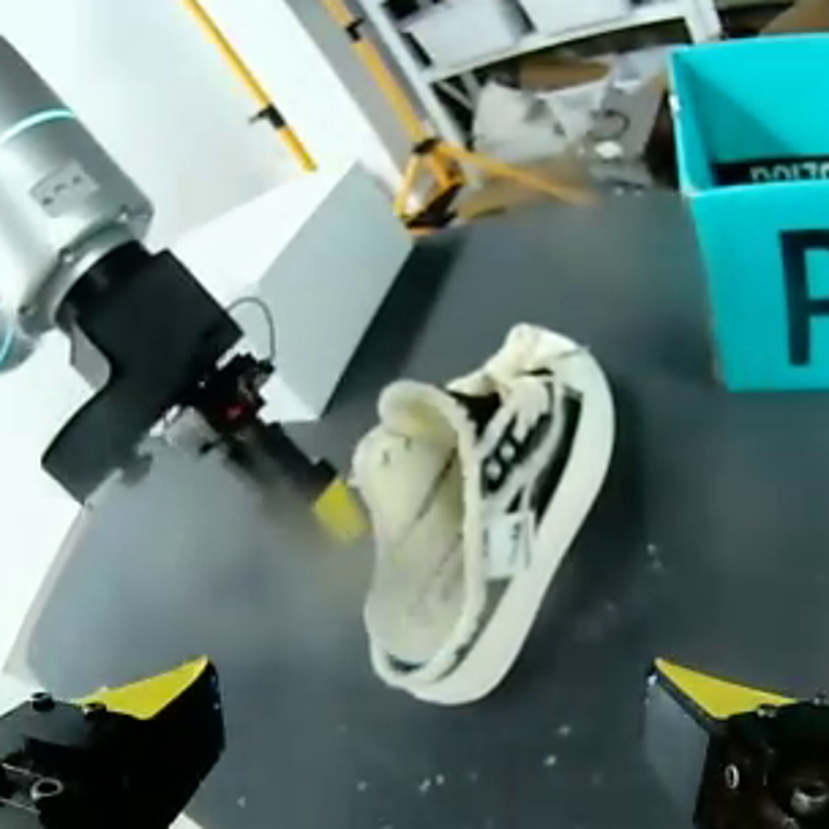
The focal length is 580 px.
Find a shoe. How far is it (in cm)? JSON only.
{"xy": [478, 473], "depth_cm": 28.9}
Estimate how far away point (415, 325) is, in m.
0.58
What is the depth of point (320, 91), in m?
1.89
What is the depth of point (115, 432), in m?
0.22
